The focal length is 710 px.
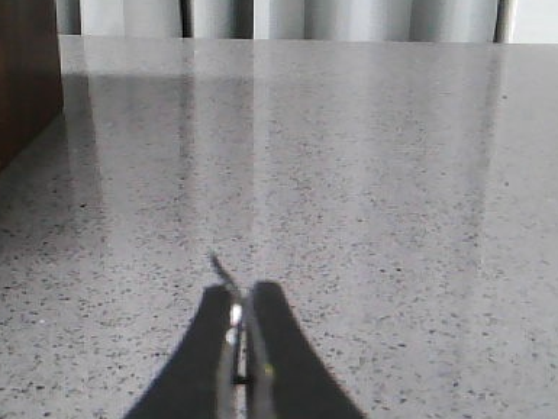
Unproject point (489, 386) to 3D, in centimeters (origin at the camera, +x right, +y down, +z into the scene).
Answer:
(7.3, 6.1, 26.0)

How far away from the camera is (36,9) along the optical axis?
44.3 cm

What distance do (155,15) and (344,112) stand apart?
0.293 m

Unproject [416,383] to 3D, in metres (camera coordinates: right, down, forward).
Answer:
(0.048, 0.061, 0.261)

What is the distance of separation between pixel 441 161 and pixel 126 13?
41.9 cm

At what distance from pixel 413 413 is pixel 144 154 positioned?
25.7 centimetres

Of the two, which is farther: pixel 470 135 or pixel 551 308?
pixel 470 135

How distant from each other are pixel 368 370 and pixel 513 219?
0.489ft

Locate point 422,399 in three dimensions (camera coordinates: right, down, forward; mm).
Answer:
(49, 64, 253)

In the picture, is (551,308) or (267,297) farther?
(551,308)

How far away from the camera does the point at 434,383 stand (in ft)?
0.857

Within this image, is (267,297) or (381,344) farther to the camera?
(381,344)

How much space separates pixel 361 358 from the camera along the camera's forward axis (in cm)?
27.1

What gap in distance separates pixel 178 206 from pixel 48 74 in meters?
0.168

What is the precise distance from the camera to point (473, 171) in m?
0.427

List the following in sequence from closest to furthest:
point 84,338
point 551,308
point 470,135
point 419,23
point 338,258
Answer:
1. point 84,338
2. point 551,308
3. point 338,258
4. point 470,135
5. point 419,23

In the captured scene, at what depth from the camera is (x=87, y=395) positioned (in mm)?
250

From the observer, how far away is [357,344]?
0.916 feet

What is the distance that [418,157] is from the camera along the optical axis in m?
0.447

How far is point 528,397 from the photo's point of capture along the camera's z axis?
25.6 cm

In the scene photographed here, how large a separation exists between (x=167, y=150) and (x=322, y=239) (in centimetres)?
14.7

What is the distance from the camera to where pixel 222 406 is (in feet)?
0.269

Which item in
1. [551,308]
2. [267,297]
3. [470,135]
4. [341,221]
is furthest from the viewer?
[470,135]
